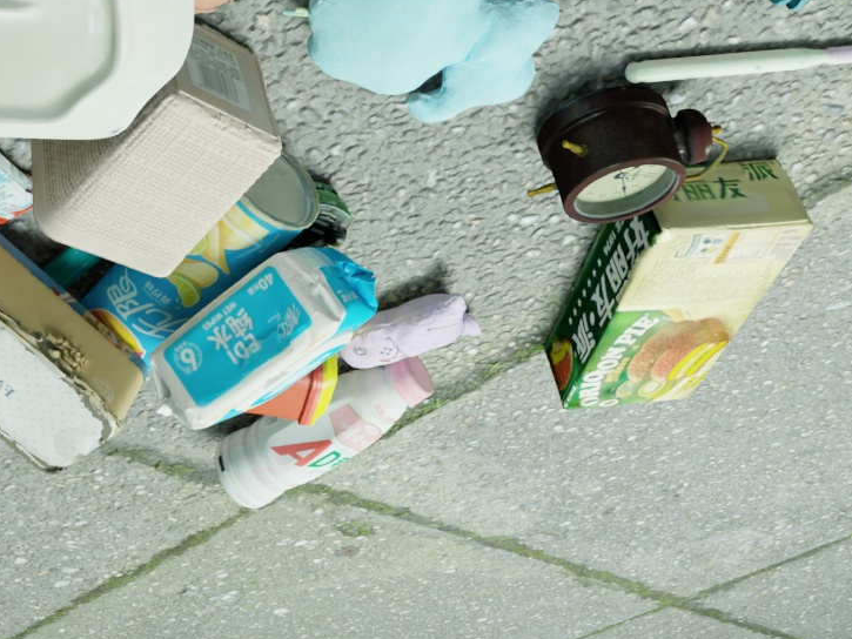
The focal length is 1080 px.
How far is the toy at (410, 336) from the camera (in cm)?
82.3
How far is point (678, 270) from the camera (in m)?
0.779
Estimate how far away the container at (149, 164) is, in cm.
57.9
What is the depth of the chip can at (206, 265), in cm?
69.1
